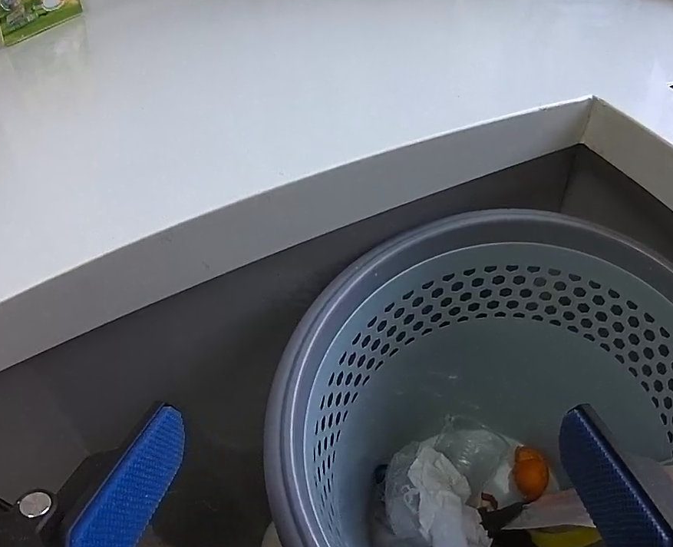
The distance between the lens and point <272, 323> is 26.6cm.
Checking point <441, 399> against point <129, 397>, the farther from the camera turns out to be point <441, 399>.
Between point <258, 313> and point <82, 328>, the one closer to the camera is point <82, 328>.
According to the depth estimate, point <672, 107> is 24.9cm from the camera.
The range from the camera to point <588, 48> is 31.8cm.
